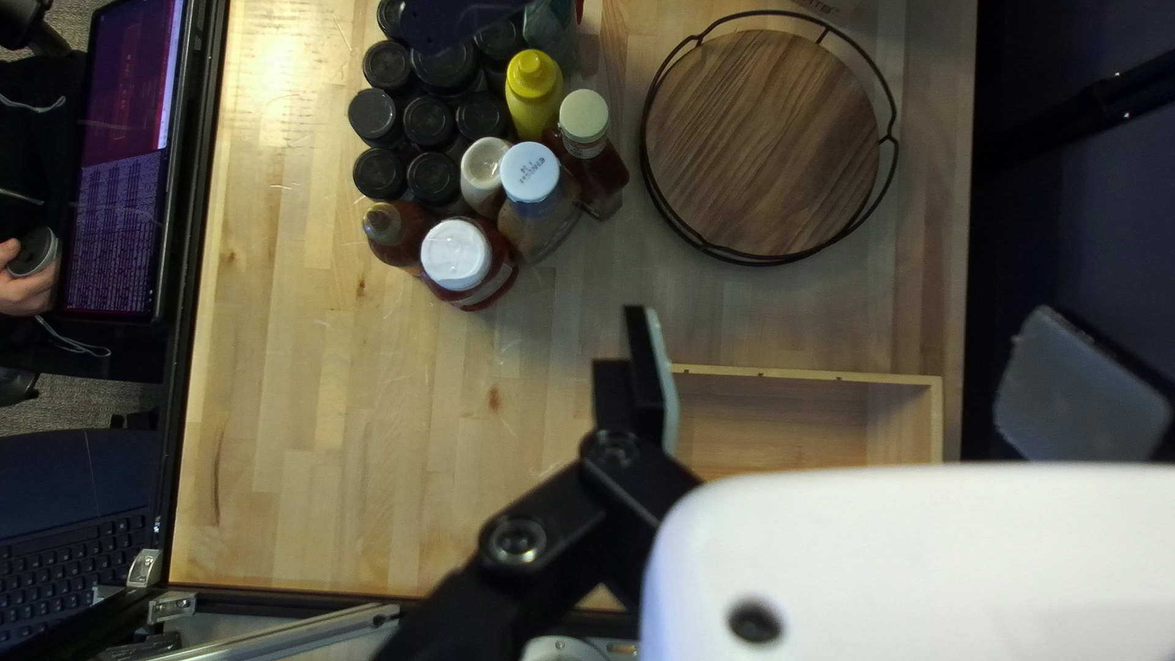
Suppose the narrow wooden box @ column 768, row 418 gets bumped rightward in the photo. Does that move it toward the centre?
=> no
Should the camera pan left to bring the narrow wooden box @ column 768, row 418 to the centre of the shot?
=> no
